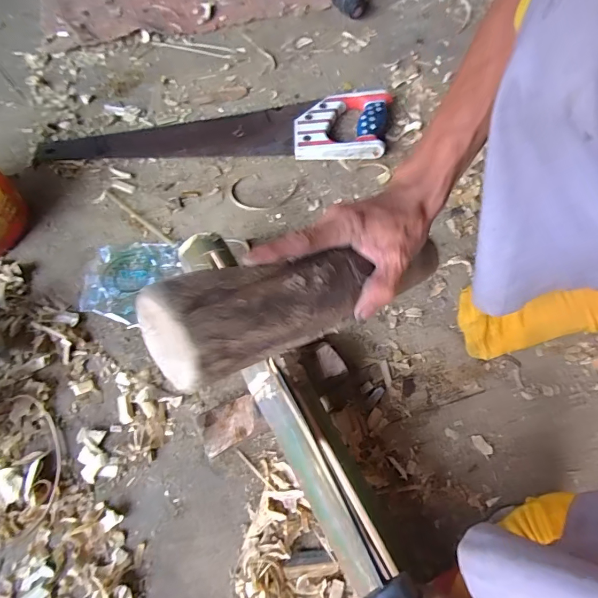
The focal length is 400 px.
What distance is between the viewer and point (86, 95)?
625mm

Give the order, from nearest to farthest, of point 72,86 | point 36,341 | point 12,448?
1. point 12,448
2. point 36,341
3. point 72,86

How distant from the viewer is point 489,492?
0.41m

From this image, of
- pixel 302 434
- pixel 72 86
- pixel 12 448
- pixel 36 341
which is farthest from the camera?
pixel 72 86

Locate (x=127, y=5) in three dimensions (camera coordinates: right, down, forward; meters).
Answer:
(-0.300, -0.515, 0.698)

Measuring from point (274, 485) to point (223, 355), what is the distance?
0.24 meters

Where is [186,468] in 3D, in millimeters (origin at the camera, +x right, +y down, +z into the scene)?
(-117, 177, 416)

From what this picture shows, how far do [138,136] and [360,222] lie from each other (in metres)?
0.45

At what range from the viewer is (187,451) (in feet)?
1.39

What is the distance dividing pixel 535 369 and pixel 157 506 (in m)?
0.44

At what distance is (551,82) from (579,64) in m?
0.01

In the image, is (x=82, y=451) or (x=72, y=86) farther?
(x=72, y=86)

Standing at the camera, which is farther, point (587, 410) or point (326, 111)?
point (326, 111)

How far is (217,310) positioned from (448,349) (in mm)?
335

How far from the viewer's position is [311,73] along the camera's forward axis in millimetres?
638

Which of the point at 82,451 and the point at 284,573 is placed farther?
the point at 82,451

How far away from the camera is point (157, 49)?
26.12 inches

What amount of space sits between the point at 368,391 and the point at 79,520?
320mm

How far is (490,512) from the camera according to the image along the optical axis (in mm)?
397

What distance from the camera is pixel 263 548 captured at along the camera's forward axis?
381 mm

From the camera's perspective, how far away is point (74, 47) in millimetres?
662

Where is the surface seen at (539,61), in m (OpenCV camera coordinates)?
(0.100, -0.099, 0.165)

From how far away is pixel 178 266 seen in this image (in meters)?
0.51
